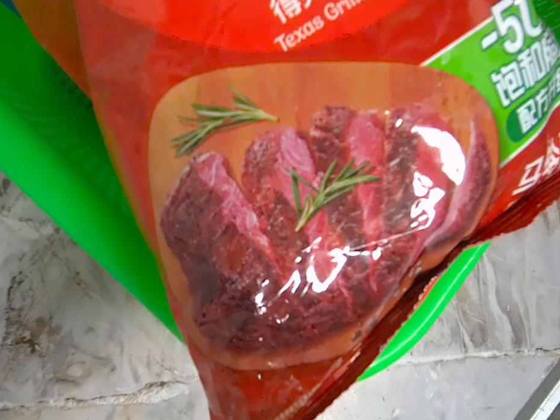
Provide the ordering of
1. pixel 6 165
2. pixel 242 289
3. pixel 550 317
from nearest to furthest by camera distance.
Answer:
pixel 242 289 < pixel 6 165 < pixel 550 317

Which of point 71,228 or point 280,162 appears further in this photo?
point 71,228

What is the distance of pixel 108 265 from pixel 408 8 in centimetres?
11.5

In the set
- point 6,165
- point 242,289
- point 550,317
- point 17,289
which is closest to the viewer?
point 242,289

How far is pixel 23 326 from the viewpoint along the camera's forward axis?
202mm

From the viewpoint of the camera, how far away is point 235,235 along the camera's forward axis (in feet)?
0.316

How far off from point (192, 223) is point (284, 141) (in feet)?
0.097

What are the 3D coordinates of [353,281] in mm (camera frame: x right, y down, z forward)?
(17, 17, 101)

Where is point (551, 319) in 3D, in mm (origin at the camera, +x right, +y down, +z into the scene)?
(180, 71, 300)

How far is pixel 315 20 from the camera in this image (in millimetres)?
106

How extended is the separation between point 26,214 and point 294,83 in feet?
0.595

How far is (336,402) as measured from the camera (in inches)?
9.75

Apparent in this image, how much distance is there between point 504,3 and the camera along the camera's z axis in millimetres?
117

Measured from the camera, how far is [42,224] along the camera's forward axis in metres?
0.211

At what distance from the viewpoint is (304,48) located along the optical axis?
10.5 cm

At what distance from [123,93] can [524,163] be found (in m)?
0.109

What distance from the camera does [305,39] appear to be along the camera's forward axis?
0.346 feet

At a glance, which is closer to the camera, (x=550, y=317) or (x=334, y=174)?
(x=334, y=174)

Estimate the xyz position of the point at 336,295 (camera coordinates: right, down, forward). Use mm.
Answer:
(13, 20, 100)

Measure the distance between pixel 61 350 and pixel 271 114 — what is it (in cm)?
18.3

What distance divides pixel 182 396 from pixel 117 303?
6.2cm

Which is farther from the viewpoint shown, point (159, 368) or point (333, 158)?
point (159, 368)

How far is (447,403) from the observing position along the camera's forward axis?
0.269 metres
